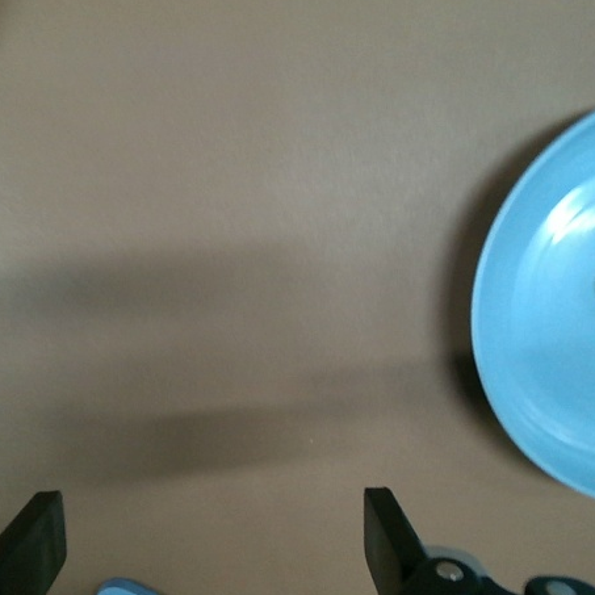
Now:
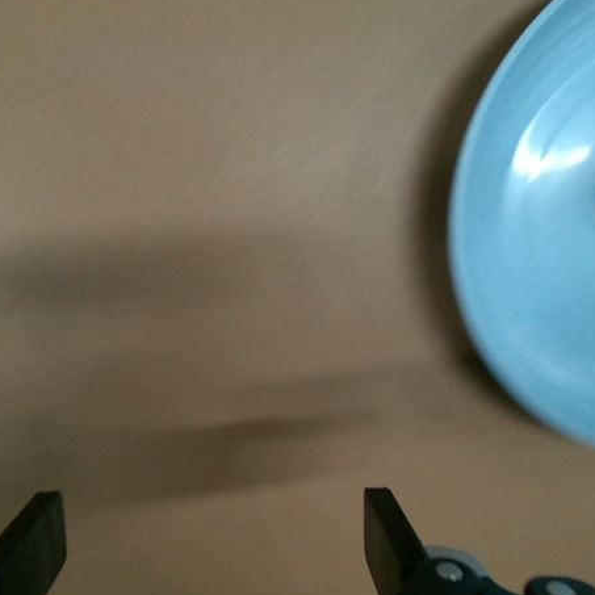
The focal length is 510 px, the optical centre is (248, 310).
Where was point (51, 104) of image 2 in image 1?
[149, 205]
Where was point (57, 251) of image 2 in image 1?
[147, 321]
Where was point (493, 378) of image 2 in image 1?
[504, 434]
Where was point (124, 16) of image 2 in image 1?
[210, 138]
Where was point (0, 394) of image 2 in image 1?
[93, 436]
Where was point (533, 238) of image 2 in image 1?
[539, 321]
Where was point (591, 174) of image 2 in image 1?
[587, 270]
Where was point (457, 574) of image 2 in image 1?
on the gripper
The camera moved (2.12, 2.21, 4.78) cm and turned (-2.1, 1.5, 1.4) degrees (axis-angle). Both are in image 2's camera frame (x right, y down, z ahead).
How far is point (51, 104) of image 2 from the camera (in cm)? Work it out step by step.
In image 1: (149, 205)
Lens distortion: small
Corrected for the turn = (149, 205) rotated by (2.1, -1.5, -1.4) degrees = (131, 187)
Shift in y = 187 − 104 = 83 px
Pixels from centre = 187 − 310 = -123 px
Depth = (focal length × move down − pixels from centre × move ahead) / shift = (510 × 2.21 − (-123) × 4.78) / 83 = (1127.1 − (-587.94)) / 83 = 1715.04 / 83 = 20.7 cm
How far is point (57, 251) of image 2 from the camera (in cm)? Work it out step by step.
In image 1: (147, 321)
Lens distortion: small
Corrected for the turn = (147, 321) rotated by (2.1, -1.5, -1.4) degrees = (133, 305)
Shift in x = 133 − 57 = 76 px
Pixels from centre = 133 − 248 = -115 px
Depth = (focal length × move right − pixels from centre × move ahead) / shift = (510 × 2.12 − (-115) × 4.78) / 76 = (1081.2 − (-549.7)) / 76 = 1630.9 / 76 = 21.5 cm
